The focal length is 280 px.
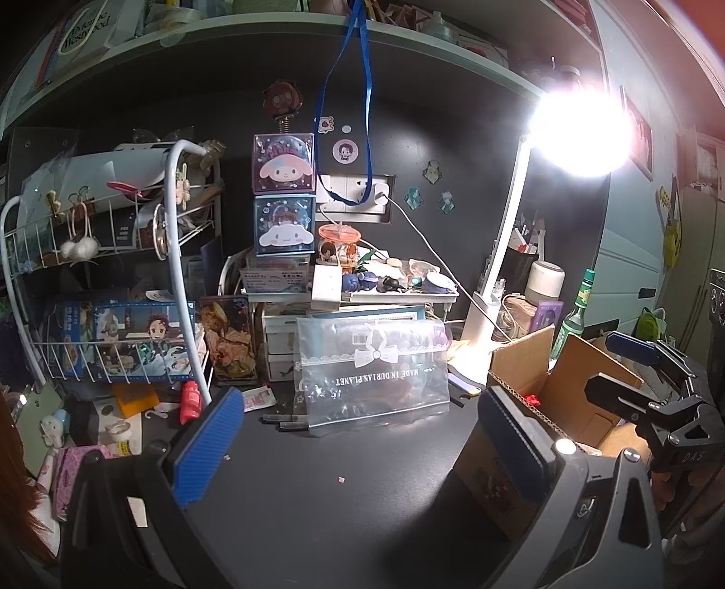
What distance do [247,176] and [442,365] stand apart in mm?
464

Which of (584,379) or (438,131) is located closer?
(584,379)

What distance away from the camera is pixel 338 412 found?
0.356 metres

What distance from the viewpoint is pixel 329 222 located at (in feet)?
1.733

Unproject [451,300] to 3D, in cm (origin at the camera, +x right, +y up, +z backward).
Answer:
(14.7, 1.0, -43.5)

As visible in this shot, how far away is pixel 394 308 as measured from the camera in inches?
16.55

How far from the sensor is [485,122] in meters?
0.471

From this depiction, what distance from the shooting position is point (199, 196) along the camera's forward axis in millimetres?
336

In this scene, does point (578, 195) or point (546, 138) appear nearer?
point (546, 138)

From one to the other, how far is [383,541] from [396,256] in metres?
0.512

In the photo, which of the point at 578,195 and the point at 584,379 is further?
the point at 578,195

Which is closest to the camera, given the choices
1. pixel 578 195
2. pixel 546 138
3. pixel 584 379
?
pixel 584 379

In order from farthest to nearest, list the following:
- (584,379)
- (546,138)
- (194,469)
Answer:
(546,138) > (584,379) > (194,469)

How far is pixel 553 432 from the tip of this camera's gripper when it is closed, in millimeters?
157

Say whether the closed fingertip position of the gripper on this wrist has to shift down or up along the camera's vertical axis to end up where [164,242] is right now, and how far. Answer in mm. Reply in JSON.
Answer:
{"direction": "up", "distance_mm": 97}

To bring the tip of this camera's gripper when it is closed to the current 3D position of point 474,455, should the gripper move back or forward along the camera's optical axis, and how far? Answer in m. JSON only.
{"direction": "forward", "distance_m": 0.131}

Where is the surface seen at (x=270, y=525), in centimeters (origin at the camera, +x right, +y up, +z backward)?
(-9.7, -23.3, -21.5)

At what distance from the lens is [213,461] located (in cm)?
7.3

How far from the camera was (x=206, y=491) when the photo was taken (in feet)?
0.766

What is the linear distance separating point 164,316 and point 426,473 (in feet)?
1.324

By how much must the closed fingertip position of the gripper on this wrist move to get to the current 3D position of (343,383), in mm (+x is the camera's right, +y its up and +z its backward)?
(-24, -69, -235)

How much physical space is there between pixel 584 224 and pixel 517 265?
0.678 ft

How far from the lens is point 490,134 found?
503 millimetres

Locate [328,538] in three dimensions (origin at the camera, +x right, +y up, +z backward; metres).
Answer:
(-0.034, -0.241, -0.212)

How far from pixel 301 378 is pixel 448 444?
0.739ft

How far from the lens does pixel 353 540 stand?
0.696ft

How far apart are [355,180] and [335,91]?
7.42 inches
